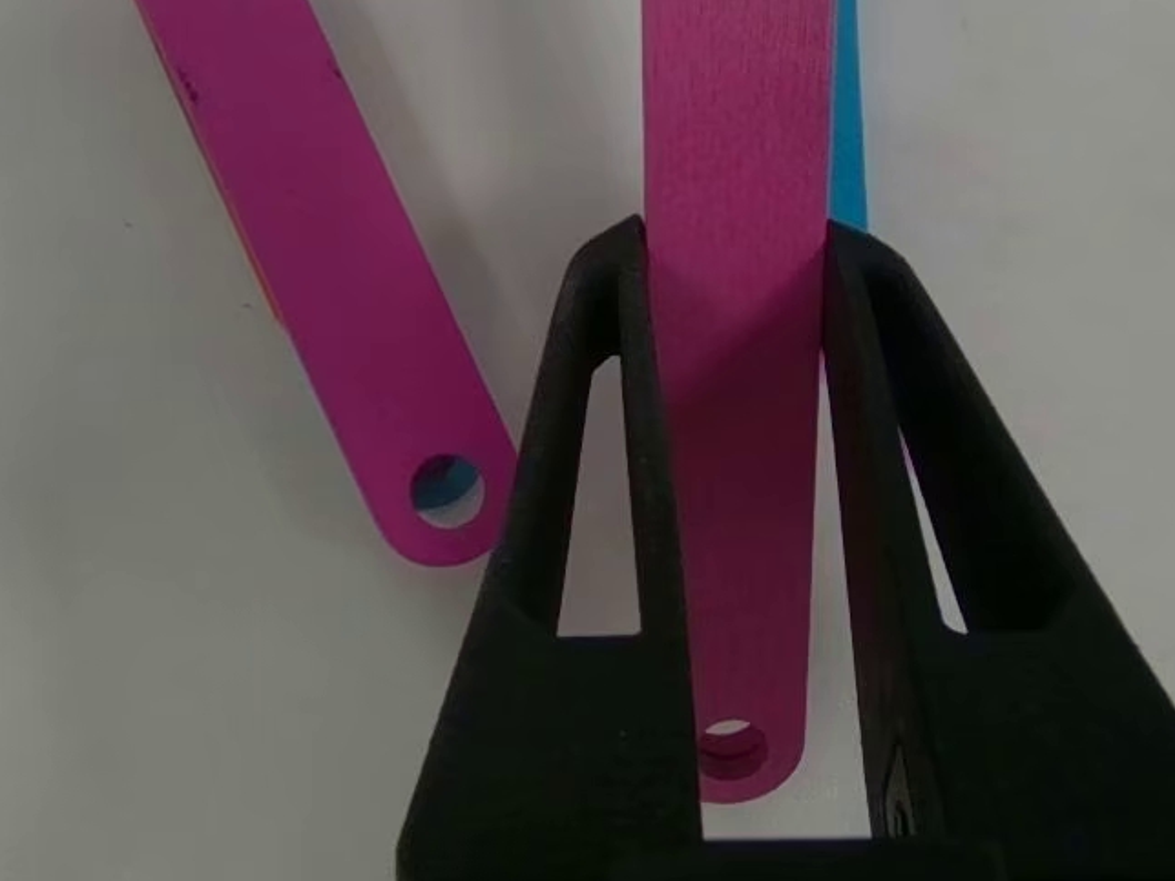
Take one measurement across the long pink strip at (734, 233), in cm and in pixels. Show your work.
Actual span ≈ 1.7 cm
Edge pixels: (645, 234), (827, 232)
Apparent span = √((827 − 645)² + (234 − 232)²) = 182 px
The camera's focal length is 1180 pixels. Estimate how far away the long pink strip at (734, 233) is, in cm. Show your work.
Depth = focal length × actual span ÷ apparent span = 1180 × 1.7 ÷ 182 = 11.0 cm
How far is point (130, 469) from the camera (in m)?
0.149
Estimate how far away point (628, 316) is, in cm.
10.8
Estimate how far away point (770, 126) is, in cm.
10.9
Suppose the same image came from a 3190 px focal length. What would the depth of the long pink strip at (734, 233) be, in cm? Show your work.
Depth = focal length × actual span ÷ apparent span = 3190 × 1.7 ÷ 182 = 29.8 cm
